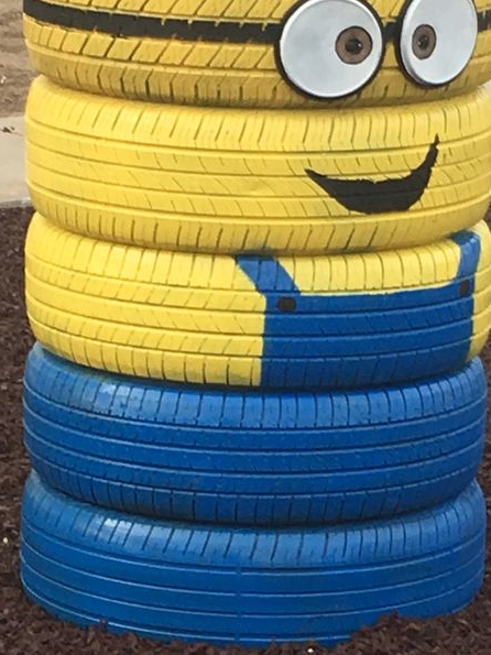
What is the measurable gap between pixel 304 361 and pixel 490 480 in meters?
1.22

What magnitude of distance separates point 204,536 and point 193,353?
34 centimetres

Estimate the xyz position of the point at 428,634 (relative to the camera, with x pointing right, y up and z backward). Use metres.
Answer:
(0.34, -0.57, -3.41)

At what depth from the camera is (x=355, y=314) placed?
3175mm

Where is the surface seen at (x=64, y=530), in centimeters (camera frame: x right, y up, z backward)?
(-33, -37, -340)

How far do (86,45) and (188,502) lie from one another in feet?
2.67

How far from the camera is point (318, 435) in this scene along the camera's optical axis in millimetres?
3204

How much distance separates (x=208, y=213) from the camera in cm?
311

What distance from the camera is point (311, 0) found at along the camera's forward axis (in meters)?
3.01

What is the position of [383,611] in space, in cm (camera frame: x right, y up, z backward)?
(25, -52, -339)

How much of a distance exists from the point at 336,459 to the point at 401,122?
1.96 ft

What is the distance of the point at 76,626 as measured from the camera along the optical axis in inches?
136

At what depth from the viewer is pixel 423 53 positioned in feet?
10.2

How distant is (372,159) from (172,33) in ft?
1.32

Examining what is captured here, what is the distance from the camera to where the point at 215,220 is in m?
3.11

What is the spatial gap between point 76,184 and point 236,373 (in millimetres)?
433

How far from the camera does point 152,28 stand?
3051 millimetres

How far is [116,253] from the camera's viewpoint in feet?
10.5
